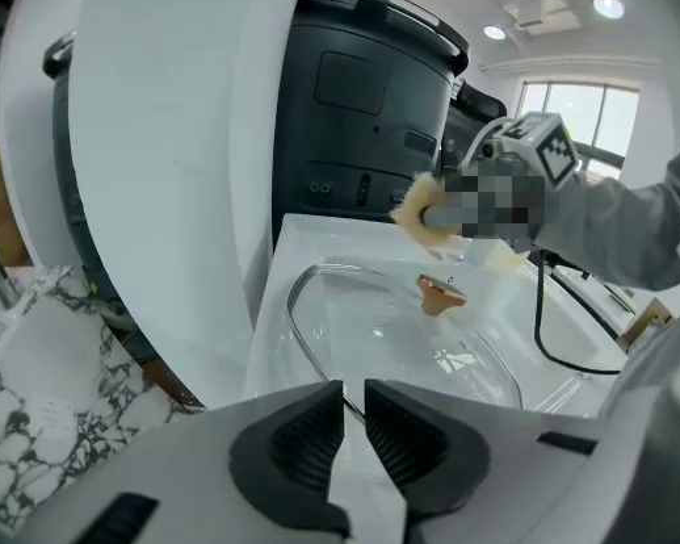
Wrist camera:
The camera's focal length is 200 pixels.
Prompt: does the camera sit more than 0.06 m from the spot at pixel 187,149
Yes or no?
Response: Yes.

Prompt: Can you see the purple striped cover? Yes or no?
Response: No.

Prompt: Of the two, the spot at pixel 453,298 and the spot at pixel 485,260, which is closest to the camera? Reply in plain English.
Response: The spot at pixel 453,298, by the look of it.

